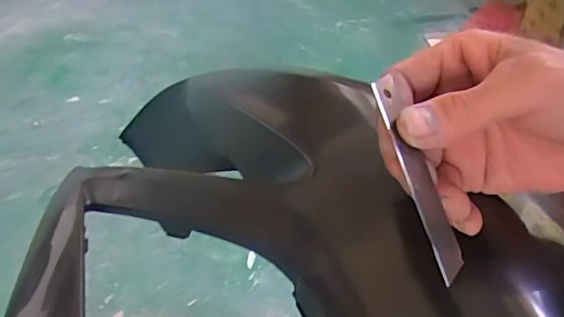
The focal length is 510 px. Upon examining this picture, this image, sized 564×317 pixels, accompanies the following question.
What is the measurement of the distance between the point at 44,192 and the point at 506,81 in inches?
52.09

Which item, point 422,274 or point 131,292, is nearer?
point 422,274

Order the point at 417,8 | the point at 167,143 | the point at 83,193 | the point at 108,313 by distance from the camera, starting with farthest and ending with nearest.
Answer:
the point at 417,8
the point at 108,313
the point at 167,143
the point at 83,193

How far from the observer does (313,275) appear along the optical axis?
27.9cm

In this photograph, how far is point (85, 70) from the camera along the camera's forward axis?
181.8cm

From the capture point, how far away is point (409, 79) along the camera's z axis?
0.255m

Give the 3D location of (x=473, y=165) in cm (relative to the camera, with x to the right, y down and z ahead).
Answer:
(10.2, 0.4, 27.3)

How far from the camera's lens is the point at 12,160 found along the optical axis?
1.523m

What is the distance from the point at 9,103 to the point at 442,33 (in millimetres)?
1654

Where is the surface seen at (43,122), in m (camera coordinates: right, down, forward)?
(-0.768, -0.115, 1.647)

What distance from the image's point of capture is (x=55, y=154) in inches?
60.91

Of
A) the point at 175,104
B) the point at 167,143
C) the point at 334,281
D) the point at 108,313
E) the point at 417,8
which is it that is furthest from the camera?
the point at 417,8

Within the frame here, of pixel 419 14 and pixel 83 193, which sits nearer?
pixel 83 193

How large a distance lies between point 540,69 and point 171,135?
2.003 feet

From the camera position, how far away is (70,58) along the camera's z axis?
6.009 ft

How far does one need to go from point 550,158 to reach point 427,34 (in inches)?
76.26

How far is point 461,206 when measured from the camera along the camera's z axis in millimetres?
234

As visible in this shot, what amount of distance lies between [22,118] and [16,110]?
49 millimetres

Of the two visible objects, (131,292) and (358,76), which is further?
(358,76)

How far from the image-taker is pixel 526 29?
1.609m

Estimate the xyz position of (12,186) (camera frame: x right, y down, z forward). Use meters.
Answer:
(-0.754, 0.078, 1.435)

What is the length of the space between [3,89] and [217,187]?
1.680m

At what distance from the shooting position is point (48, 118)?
165.5 centimetres
